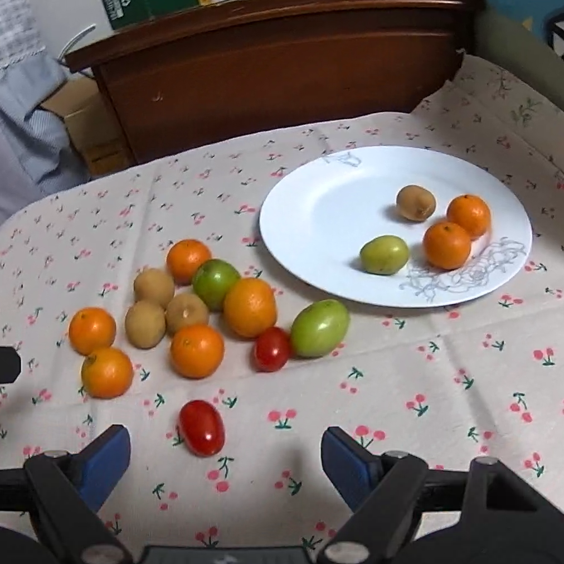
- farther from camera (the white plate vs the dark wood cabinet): The dark wood cabinet
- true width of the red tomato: 2.2 cm
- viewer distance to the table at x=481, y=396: 17.8 cm
